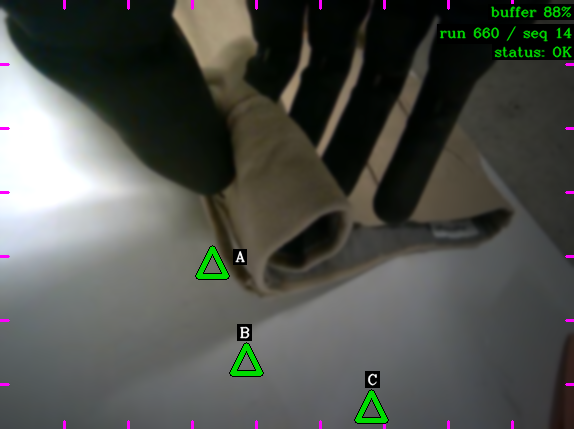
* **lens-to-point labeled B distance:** 15 centimetres
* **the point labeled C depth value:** 17 centimetres
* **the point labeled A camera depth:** 16 centimetres
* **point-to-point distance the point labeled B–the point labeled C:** 7 centimetres
